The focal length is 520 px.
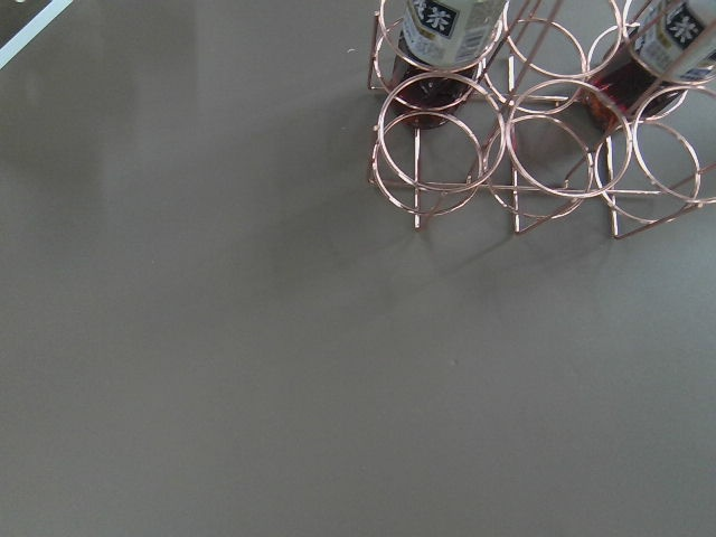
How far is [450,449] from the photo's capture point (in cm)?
42.6

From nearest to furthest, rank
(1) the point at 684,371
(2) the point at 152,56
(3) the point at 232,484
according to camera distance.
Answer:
(3) the point at 232,484 → (1) the point at 684,371 → (2) the point at 152,56

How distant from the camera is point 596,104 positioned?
45.4cm

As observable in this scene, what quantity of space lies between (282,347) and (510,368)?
0.633ft

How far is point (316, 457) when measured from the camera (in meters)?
0.421

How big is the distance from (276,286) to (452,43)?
23.3cm

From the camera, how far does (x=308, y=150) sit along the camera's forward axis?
0.464 meters

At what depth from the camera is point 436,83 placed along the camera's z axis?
38.6cm

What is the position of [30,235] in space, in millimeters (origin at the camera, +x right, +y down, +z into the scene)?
(-279, -31, 442)

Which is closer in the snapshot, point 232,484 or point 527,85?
point 232,484

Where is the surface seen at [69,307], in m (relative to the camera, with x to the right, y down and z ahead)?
(-0.241, 0.030, 0.434)

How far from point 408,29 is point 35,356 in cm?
38.7

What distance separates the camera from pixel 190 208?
1.481 ft

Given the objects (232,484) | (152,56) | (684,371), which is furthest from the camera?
(152,56)

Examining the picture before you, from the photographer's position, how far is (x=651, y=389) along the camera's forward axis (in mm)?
441

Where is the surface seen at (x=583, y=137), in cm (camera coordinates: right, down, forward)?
(20.6, -12.3, 47.6)

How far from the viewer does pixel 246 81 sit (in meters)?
0.473

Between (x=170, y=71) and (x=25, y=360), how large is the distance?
279 millimetres

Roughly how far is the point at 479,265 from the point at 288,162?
0.627ft

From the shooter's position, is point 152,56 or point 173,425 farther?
point 152,56

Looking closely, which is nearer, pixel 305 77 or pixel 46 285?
pixel 46 285

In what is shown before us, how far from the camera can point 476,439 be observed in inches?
16.87

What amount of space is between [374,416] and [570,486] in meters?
0.170
